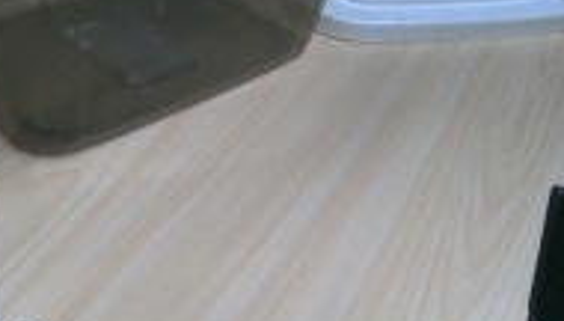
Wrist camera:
Find the depth of the surface at (138, 132). Measure in cm. Digits only.

30.6

Is the surface at (63, 57) more than 10 cm from where the picture was taken? Yes or no?

yes

What depth does the camera see the surface at (141, 176) at (cm)? Digits only.

28.4

Which is at a greater distance from the camera, the surface at (259, 283) or the surface at (235, 52)?

surface at (235, 52)

